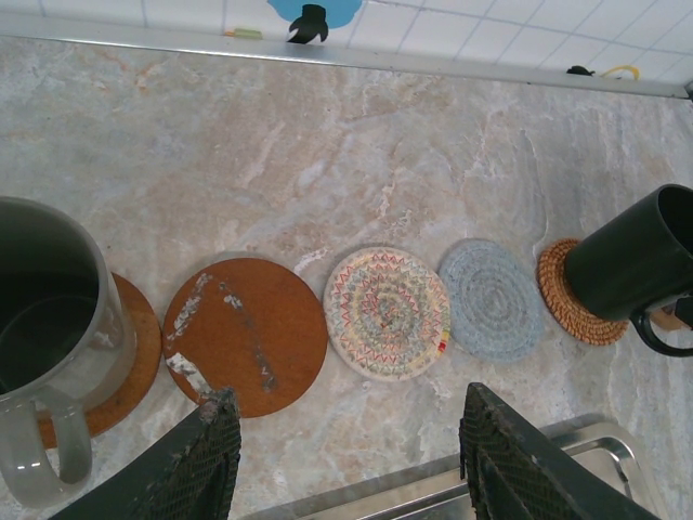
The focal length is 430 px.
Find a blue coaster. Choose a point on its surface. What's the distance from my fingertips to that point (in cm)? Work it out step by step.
Where the fingertips would meet: pixel (351, 408), depth ≈ 9.6 cm
Blue coaster: pixel (493, 298), depth ≈ 36.6 cm
Forward = object depth − fingertip depth = 36.6 − 9.6 = 27.0 cm
Right of the fingertips ≈ 12.6 cm
Down from the fingertips ≈ -0.2 cm
Distance = √(forward² + right² + down²) = √(27.0² + 12.6² + (-0.2)²) = 29.8 cm
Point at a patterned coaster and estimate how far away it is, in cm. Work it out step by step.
Location: (387, 312)
Opposite edges: (376, 246), (400, 380)
Size in pixels = √((400 − 376)² + (380 − 246)²) = 136 px
True size ≈ 10.6 cm
Distance = focal length × true size / size in pixels = 430 × 10.6 / 136 = 33.5 cm
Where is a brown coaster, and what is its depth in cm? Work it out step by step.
Location: (247, 336)
Opposite edges: (167, 310), (322, 360)
Size in pixels = √((322 − 167)² + (360 − 310)²) = 163 px
True size ≈ 10.9 cm
Distance = focal length × true size / size in pixels = 430 × 10.9 / 163 = 28.8 cm
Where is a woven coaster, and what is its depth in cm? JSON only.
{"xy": [563, 293], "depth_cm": 39.1}
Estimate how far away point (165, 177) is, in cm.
32.1
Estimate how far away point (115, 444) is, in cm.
25.0
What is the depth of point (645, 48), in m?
0.566
